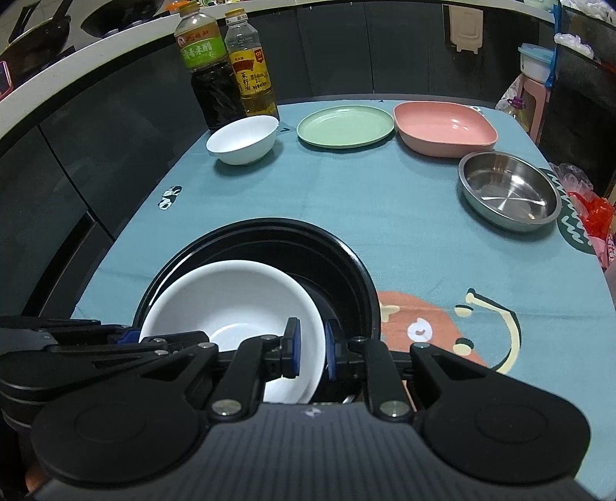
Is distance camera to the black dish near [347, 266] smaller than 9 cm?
no
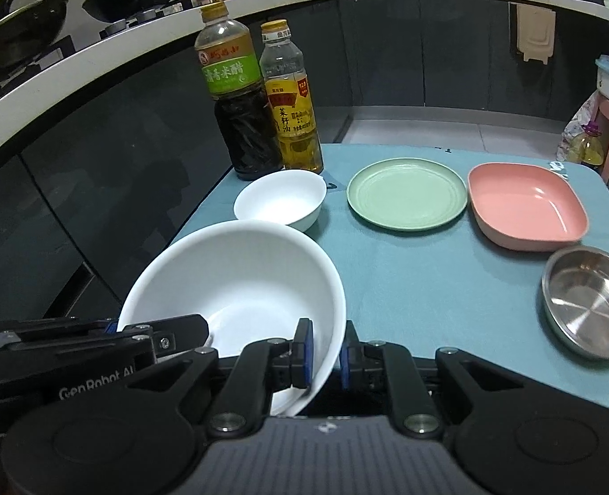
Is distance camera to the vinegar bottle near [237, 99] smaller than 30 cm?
no
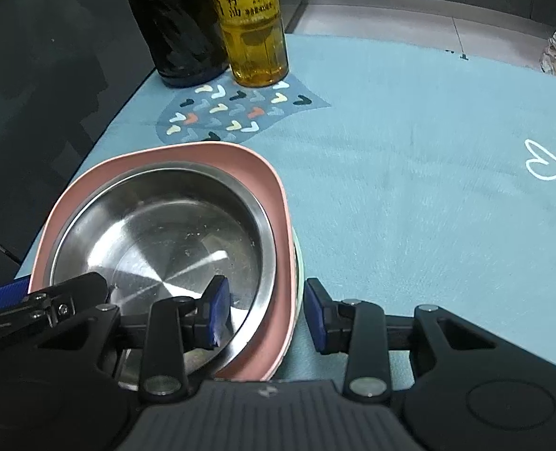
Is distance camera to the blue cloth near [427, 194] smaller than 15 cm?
no
